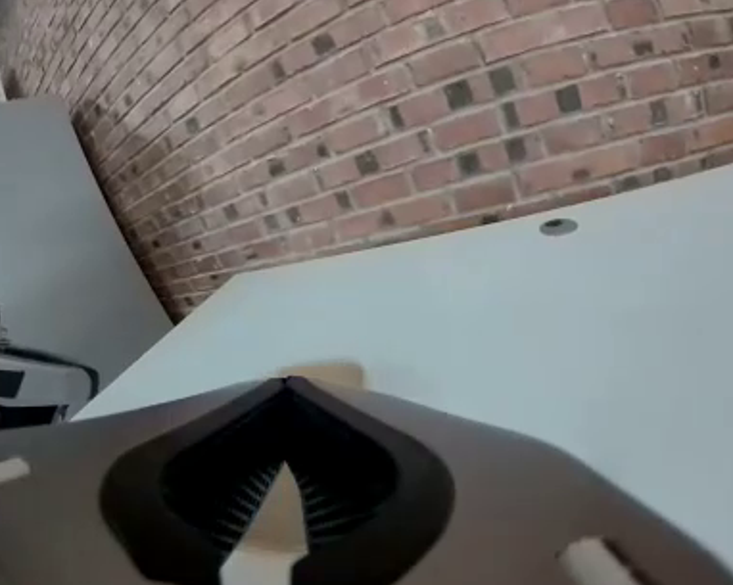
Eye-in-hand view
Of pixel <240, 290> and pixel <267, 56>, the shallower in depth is pixel <267, 56>.
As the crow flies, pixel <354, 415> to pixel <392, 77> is 52 cm.
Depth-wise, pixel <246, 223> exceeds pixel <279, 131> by 14 cm.
